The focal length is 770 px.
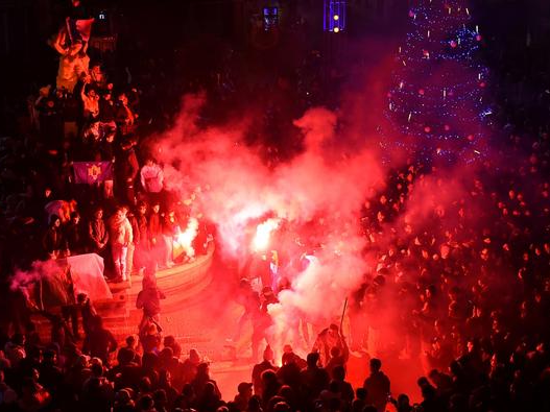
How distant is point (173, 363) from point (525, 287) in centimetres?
483

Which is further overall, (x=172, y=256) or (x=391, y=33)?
(x=391, y=33)

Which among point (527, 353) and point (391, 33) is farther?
point (391, 33)

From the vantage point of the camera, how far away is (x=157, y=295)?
36.5ft

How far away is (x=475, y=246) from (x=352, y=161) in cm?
596

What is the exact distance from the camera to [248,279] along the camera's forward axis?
504 inches

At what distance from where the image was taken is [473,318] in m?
10.1

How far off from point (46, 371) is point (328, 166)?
32.4 feet

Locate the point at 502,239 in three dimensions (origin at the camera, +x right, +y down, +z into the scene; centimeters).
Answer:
(350, 51, 1185)

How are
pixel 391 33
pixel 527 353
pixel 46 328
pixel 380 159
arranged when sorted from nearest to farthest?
pixel 527 353
pixel 46 328
pixel 380 159
pixel 391 33

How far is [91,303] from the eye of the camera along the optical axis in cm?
1172

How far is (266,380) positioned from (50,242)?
505 centimetres

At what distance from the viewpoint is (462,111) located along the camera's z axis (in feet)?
56.1

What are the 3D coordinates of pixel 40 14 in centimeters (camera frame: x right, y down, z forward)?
(-788, -644, 2580)

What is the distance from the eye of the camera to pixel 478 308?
1025 cm

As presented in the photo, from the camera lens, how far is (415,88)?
1737cm

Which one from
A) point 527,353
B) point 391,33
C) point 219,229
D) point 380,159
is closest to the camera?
point 527,353

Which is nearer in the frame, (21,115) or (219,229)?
(219,229)

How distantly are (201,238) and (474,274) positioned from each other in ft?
17.8

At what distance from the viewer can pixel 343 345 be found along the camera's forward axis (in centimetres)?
1010

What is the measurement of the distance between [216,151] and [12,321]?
7286mm

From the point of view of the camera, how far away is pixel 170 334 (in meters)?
12.4

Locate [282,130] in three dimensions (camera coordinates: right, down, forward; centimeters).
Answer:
(19, -192, 1969)
